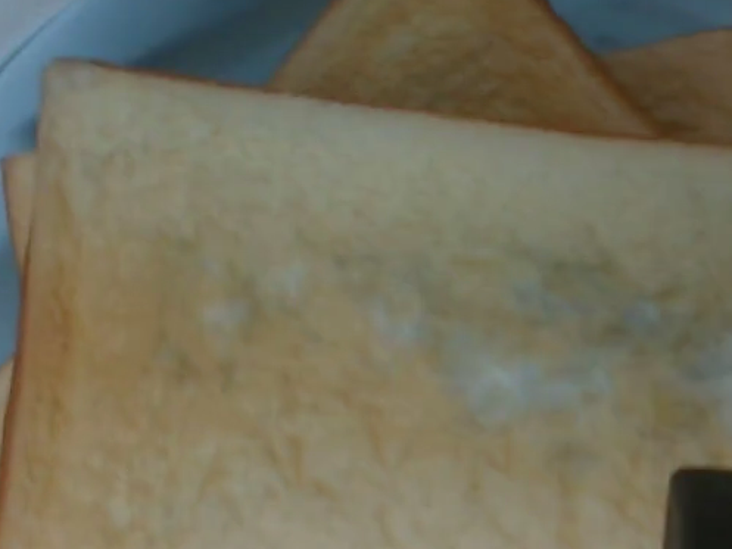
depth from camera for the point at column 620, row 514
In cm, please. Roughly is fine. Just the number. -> 14
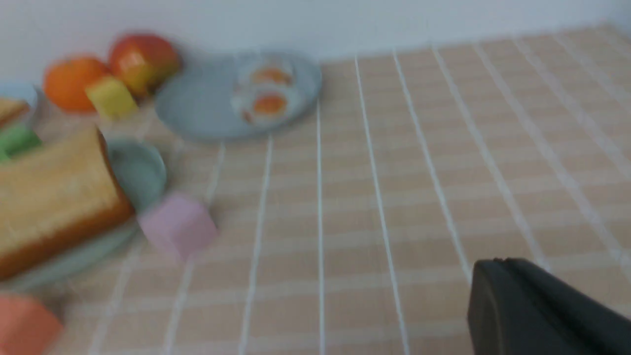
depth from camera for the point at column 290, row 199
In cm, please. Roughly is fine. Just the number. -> 38
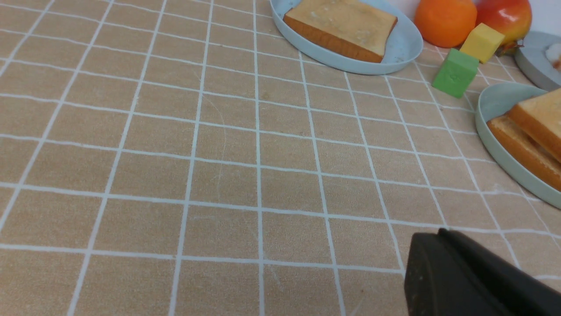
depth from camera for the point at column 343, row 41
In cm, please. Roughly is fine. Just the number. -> 42
